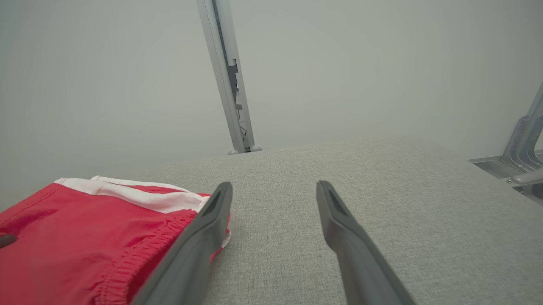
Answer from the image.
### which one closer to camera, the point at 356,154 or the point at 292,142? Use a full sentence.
Depth-wise, of the point at 356,154 and the point at 292,142, the nearer is the point at 356,154.

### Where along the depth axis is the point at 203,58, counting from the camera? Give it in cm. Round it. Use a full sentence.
The camera sees the point at 203,58 at a depth of 55cm.

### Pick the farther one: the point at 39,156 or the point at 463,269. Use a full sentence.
Of the point at 39,156 and the point at 463,269, the more remote from the camera is the point at 39,156.

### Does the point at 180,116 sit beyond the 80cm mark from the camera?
no

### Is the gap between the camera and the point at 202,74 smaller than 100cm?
yes

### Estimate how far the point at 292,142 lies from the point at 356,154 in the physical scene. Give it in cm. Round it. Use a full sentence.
Going straight from the point at 356,154 to the point at 292,142 covers 38cm.

